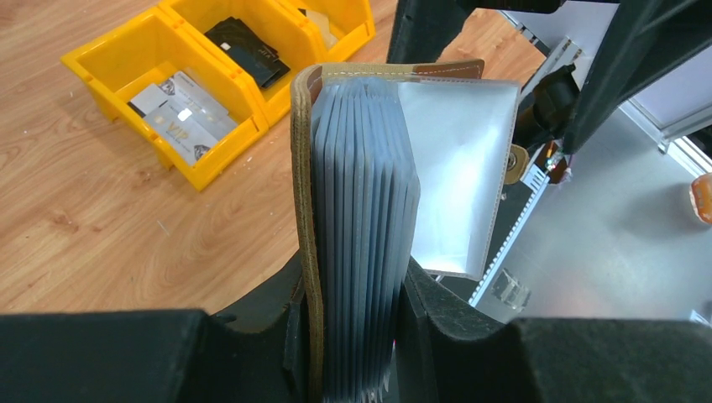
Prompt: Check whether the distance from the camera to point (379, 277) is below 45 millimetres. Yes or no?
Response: No

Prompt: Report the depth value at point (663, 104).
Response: ~721 millimetres

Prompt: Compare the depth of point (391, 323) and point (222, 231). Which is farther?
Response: Point (222, 231)

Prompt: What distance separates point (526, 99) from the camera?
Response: ~651 millimetres

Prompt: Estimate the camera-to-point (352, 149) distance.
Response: ~71 millimetres

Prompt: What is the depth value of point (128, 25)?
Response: ~397 millimetres

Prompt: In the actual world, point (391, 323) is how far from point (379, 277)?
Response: ~19 millimetres

